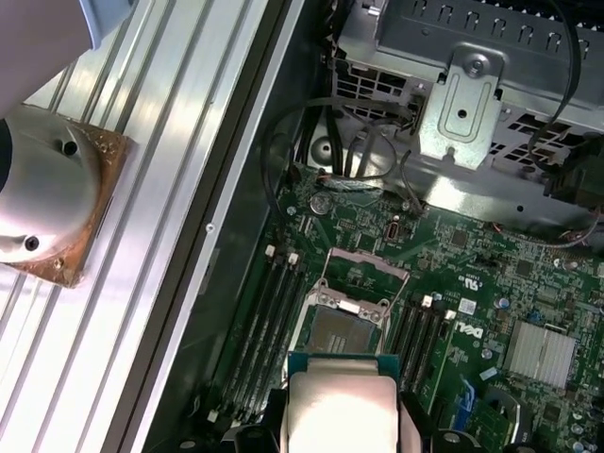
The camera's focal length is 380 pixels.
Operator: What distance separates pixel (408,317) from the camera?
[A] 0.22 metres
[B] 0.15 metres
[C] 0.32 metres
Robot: C
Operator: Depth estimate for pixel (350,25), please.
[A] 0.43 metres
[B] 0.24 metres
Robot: B
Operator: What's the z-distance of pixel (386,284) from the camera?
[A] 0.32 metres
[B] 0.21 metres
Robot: A
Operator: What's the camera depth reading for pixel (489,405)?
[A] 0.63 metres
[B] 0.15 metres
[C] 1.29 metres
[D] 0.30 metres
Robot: D
